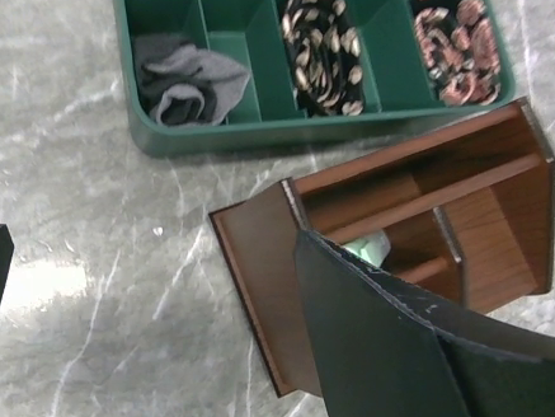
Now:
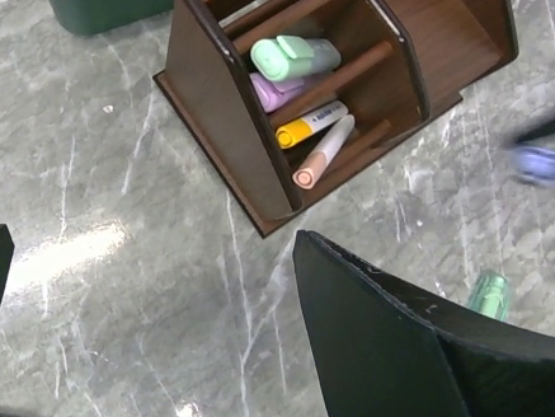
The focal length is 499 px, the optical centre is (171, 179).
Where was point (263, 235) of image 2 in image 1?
[279, 395]
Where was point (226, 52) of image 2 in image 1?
hidden
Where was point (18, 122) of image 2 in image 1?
[69, 223]
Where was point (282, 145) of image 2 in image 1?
hidden
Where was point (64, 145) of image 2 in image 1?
[108, 257]
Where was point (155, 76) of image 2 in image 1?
[211, 213]
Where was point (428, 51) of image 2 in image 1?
[473, 268]
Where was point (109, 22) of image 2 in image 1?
[179, 149]
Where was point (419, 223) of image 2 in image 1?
hidden
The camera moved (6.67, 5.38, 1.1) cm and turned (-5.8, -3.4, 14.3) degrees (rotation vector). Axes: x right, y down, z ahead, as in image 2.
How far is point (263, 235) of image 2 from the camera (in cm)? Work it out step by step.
Match in image 1: (279, 395)
Lens distortion: small
With the camera's turn undone = (279, 395) rotated by (5.8, 3.4, -14.3) degrees = (349, 305)
Disparity in x = 349 - 263 = 86 px
Pixels from centre = 349 - 171 = 178 px
Depth = (focal length * move right - pixels from centre * move ahead) / disparity = (499 * 6.67 - 178 * 1.1) / 86 = (3328.33 - 195.8) / 86 = 3132.53 / 86 = 36.4 cm
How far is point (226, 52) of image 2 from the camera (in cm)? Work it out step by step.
Match in image 1: hidden, so can't triangulate
Depth by eye ~ 25.1 cm
